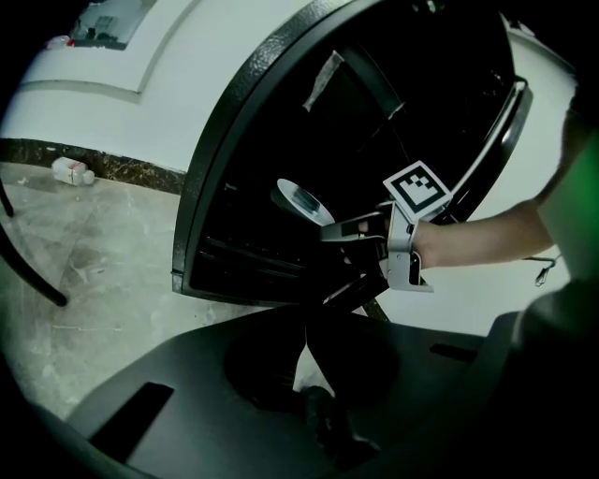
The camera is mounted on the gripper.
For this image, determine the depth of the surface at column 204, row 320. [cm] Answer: 23.2
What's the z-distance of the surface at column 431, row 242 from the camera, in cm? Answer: 12.8
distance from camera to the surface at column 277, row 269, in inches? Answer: 12.8
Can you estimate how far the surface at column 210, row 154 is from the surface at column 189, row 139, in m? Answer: 0.361
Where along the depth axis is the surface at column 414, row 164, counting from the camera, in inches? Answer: 5.2
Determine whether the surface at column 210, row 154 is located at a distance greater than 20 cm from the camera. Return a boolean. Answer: False
